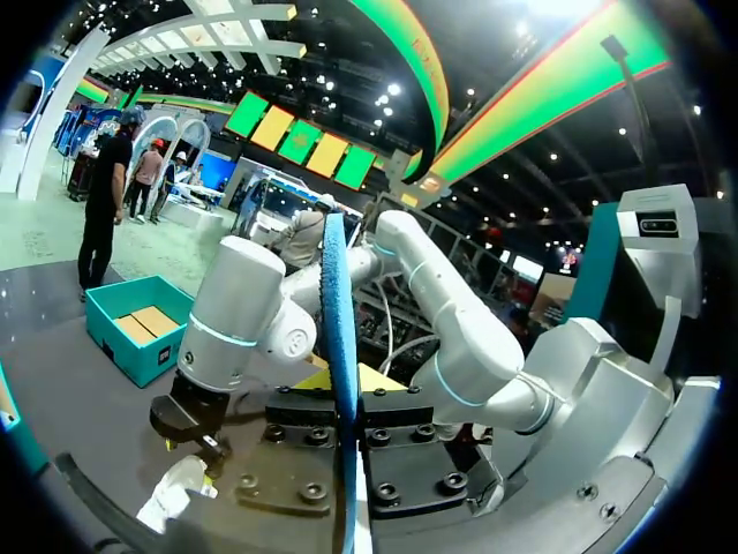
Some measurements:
Looking through the camera, the point at (334, 165) is about 6.2 meters away.
By my estimate, the point at (412, 87) is 3.5 meters from the camera.
By my estimate, the point at (197, 272) is 3.0 meters from the camera.
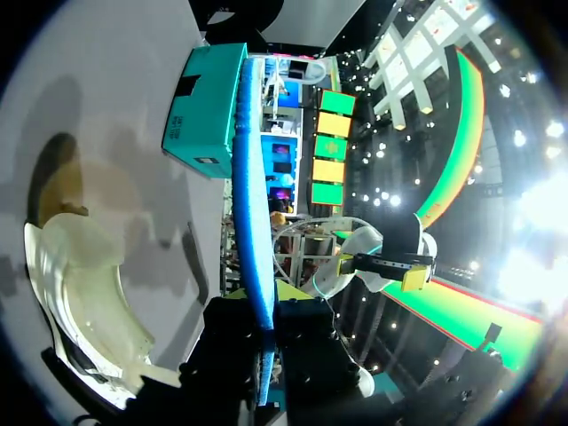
Looking through the camera, the point at (167, 326) is about 0.3 meters away.
By my estimate, the point at (374, 127) is 5.2 meters from the camera.
By my estimate, the point at (341, 142) is 6.4 meters from the camera.
